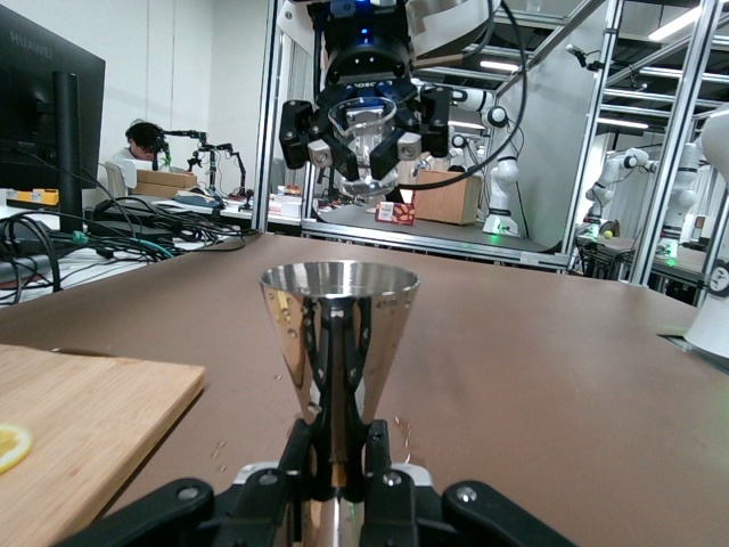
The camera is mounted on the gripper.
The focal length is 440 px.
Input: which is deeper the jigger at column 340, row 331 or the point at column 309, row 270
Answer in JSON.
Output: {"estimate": "point at column 309, row 270"}
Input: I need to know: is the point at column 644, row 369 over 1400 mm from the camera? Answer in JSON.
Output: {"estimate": false}
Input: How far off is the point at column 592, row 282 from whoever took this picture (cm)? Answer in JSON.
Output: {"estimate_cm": 131.6}
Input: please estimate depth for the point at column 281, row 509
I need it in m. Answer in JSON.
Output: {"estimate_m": 0.107}
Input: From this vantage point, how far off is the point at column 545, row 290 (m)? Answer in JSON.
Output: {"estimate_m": 1.083}
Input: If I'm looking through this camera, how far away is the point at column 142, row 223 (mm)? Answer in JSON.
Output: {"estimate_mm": 1091}
